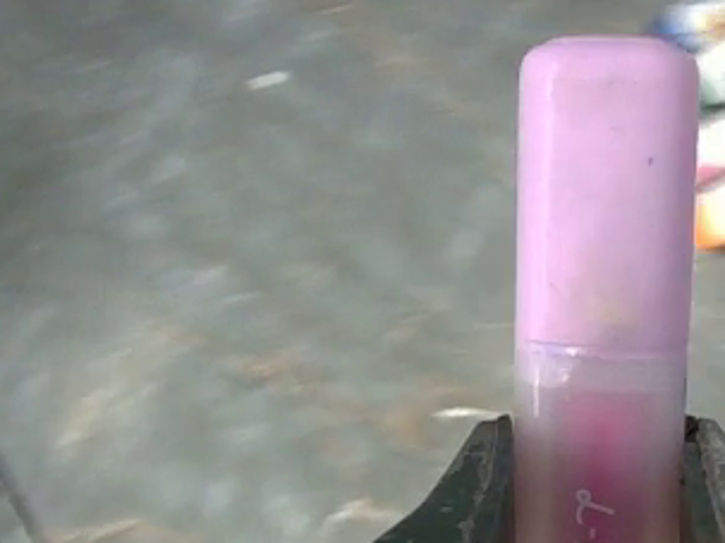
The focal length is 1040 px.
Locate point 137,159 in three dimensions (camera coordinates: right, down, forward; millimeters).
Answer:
(-65, -33, 338)

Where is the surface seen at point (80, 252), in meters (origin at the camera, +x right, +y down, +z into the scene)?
(-0.084, -0.005, 0.351)

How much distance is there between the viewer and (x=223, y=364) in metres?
0.315

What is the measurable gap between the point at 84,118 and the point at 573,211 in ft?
0.820

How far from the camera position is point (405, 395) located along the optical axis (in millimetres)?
278

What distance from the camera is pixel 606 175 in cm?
12.9

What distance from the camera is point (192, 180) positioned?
32.5cm

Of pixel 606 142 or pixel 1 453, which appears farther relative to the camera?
pixel 1 453

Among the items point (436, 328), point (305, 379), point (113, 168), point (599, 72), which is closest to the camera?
point (599, 72)

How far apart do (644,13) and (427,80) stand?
0.062 meters

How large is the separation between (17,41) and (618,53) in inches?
11.22

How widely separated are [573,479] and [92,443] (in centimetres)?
23.9

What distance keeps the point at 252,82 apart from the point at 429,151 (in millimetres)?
64

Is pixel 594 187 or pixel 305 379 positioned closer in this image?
pixel 594 187

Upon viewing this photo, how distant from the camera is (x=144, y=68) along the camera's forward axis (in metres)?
0.338

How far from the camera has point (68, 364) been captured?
352 mm

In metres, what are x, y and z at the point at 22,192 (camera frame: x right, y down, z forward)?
(-0.105, -0.025, 0.367)

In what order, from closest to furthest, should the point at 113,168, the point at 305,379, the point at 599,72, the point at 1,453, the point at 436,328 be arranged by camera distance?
the point at 599,72
the point at 436,328
the point at 305,379
the point at 113,168
the point at 1,453

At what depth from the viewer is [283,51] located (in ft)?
1.008

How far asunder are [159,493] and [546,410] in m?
0.216

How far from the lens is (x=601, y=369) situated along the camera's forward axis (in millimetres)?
131

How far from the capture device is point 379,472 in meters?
0.282
